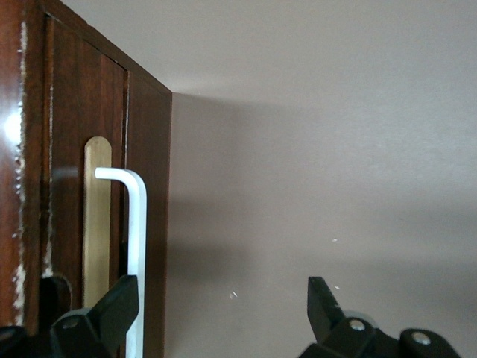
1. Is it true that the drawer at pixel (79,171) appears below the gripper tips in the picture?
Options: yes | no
no
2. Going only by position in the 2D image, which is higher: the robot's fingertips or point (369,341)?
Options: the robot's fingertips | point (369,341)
the robot's fingertips
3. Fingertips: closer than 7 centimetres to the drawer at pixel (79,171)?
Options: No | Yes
No
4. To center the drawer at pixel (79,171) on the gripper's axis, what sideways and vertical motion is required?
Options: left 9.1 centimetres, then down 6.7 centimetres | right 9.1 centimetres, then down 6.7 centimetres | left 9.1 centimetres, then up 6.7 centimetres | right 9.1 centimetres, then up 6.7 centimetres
left 9.1 centimetres, then up 6.7 centimetres
